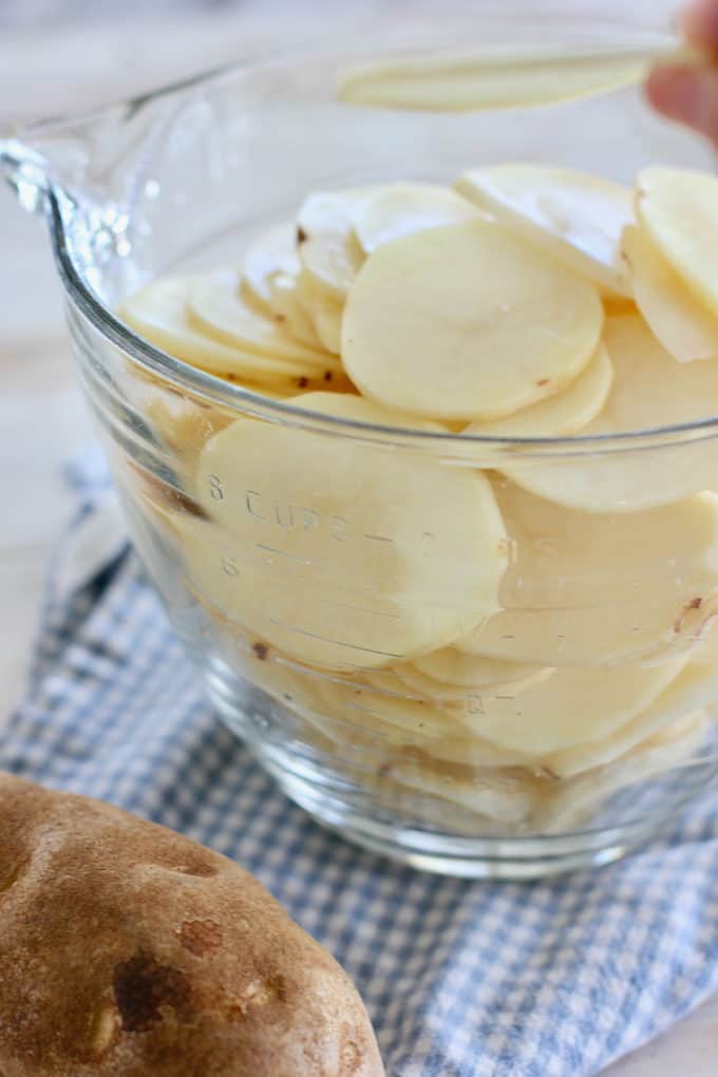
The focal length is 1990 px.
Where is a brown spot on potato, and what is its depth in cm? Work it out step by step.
Position in the image: (148, 992)
Edges: (113, 988), (189, 995)
Apparent span = sqrt((189 - 113)^2 + (995 - 988)^2) = 76 px
Physical span ≈ 1.4 cm
Distance = focal length * physical span / apparent span = 1990 * 1.4 / 76 = 36.7 cm
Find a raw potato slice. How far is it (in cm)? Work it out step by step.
Position in the image: (493, 77)
Edges: (338, 91), (664, 45)
Apparent span = sqrt((664 - 338)^2 + (91 - 45)^2) = 329 px
Physical span ≈ 8.7 cm
Distance = focal length * physical span / apparent span = 1990 * 8.7 / 329 = 52.6 cm
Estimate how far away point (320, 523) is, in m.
0.379
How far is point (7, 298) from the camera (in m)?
0.666
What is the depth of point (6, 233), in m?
0.706
